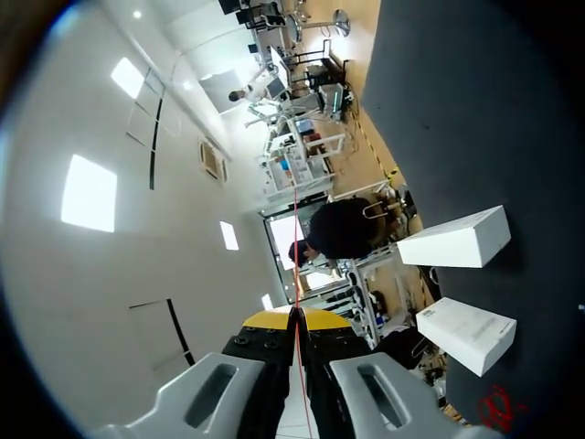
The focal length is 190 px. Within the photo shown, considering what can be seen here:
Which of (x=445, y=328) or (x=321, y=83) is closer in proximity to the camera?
(x=445, y=328)

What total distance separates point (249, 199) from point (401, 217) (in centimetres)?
405.6

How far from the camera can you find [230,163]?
16.995 ft

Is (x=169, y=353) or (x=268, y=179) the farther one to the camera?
(x=268, y=179)

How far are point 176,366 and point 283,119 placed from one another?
3.258 m

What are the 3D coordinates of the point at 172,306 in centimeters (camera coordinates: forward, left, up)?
(156.9, 131.1, -86.8)

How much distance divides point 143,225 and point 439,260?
2234mm

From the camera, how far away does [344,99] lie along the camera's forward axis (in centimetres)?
210.1

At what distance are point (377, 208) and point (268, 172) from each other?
376.7 centimetres

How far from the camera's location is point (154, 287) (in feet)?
4.657

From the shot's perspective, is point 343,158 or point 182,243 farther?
point 343,158

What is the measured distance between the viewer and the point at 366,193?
1652 millimetres

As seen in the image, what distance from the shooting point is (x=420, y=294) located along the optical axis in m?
1.915

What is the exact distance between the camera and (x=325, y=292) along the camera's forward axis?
578.9cm

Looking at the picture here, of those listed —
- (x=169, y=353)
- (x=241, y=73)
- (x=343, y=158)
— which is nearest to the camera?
(x=169, y=353)

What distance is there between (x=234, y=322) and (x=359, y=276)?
2.179 meters

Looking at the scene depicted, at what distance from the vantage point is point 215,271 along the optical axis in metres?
2.797

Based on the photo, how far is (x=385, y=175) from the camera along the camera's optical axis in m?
2.049

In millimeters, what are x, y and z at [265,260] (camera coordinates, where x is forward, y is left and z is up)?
(5950, 1006, -1144)

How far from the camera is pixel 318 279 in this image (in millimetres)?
5958

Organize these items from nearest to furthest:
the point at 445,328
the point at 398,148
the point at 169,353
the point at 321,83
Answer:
1. the point at 445,328
2. the point at 398,148
3. the point at 169,353
4. the point at 321,83

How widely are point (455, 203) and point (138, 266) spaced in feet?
6.938

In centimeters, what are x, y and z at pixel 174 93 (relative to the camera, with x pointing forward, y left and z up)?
(238.6, 227.0, 239.4)
